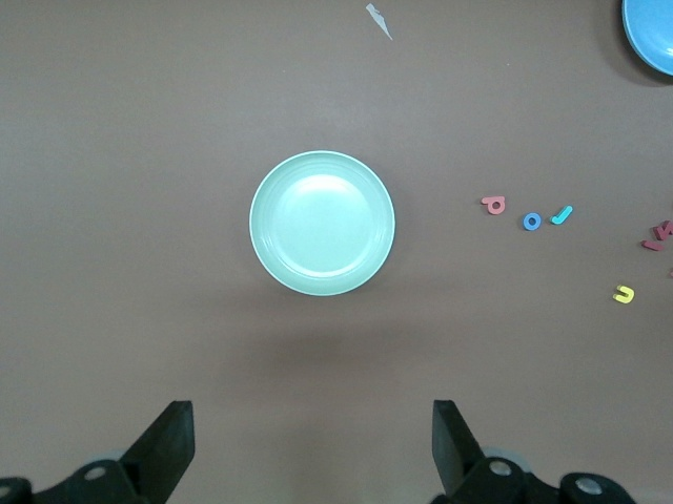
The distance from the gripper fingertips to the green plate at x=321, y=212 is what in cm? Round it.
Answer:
~43 cm
